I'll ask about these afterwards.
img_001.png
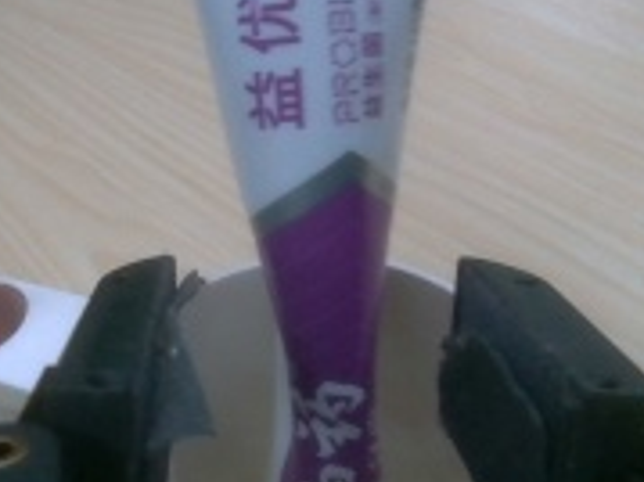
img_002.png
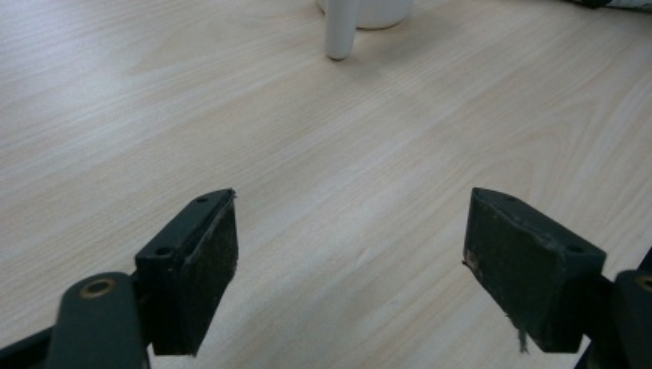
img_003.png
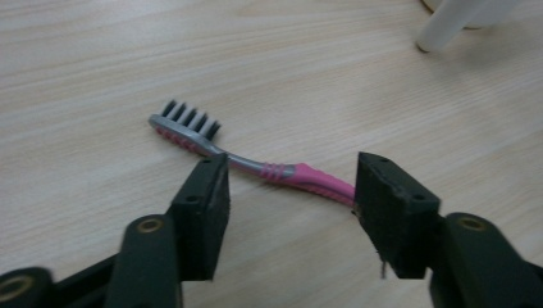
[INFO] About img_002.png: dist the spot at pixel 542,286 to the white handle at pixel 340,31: 171mm.
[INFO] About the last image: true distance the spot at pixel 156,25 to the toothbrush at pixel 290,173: 115mm.
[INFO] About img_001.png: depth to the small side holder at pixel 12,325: 146mm.
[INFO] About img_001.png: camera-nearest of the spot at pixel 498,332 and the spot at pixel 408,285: The spot at pixel 498,332.
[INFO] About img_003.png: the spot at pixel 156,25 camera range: 158mm.
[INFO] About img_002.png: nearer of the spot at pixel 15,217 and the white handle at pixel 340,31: The spot at pixel 15,217.
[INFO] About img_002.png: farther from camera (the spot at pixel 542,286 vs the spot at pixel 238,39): The spot at pixel 238,39.
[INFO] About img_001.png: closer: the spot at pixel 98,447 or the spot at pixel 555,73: The spot at pixel 98,447.
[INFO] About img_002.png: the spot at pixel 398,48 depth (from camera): 222mm.
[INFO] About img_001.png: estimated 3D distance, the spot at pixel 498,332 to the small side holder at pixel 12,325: 98mm.
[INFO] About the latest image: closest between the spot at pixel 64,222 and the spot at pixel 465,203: The spot at pixel 64,222.
